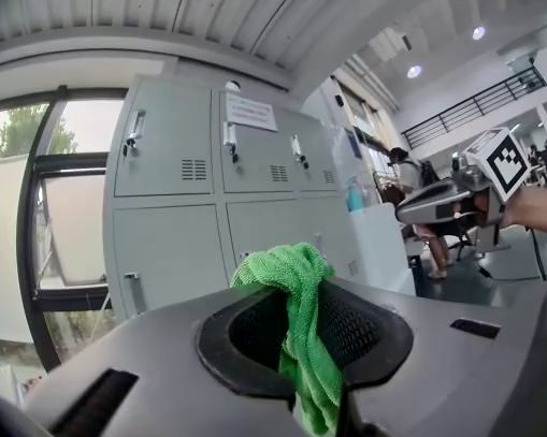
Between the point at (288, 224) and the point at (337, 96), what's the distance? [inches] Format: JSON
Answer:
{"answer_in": 101.8}
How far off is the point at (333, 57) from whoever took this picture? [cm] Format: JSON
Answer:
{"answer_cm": 98.0}
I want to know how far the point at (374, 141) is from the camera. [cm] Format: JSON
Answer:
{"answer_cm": 295.9}
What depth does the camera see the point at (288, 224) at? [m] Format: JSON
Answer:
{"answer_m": 0.557}
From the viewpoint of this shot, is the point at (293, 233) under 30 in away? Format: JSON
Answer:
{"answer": true}
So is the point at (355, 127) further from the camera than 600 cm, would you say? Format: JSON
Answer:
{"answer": false}
